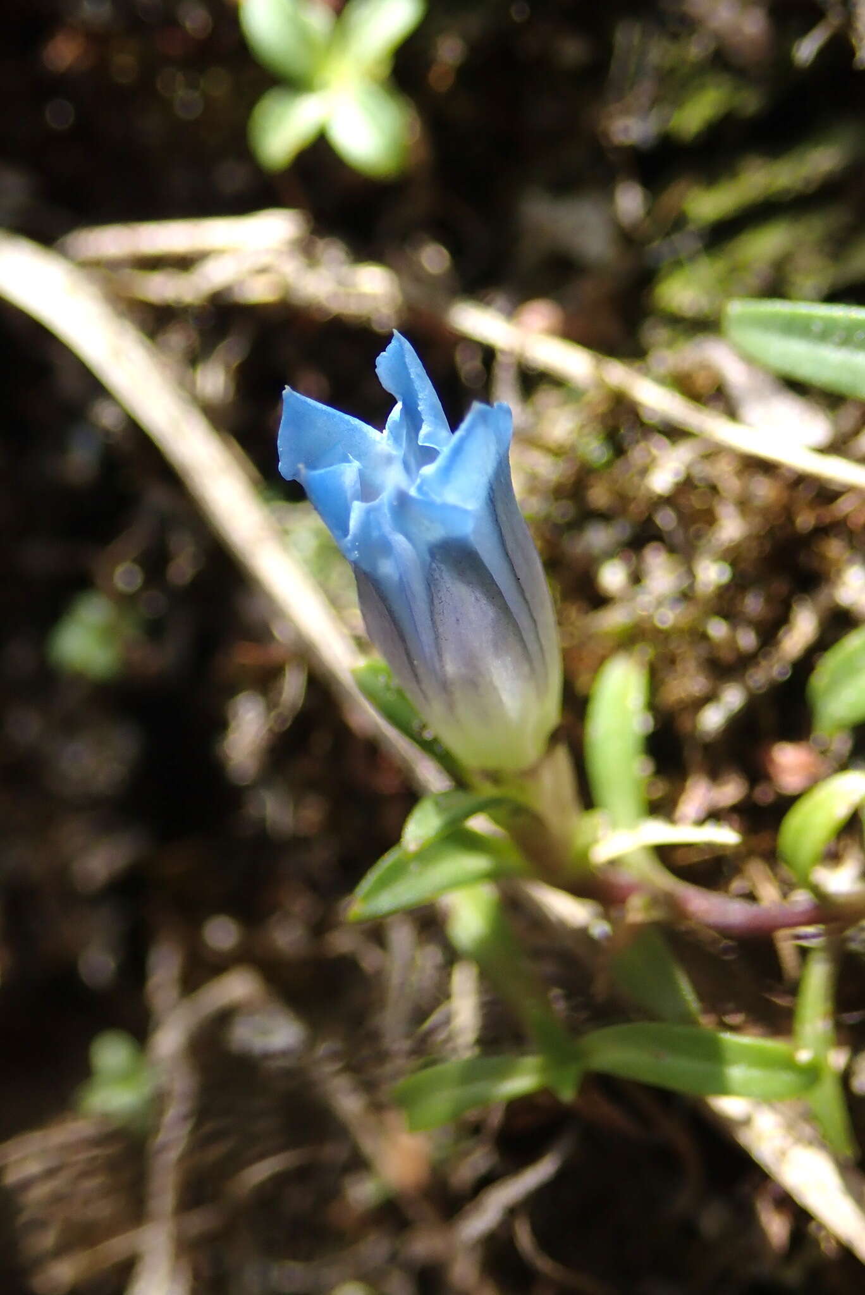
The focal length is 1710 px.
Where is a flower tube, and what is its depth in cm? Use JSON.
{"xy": [439, 558], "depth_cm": 8.8}
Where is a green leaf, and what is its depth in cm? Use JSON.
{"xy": [698, 1061], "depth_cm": 9.9}
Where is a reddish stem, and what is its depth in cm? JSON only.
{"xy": [711, 907], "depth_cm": 10.7}
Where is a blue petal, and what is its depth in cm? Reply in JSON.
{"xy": [411, 406], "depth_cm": 8.9}
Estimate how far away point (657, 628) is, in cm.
12.1
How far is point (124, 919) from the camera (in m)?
0.16
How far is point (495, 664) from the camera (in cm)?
9.3
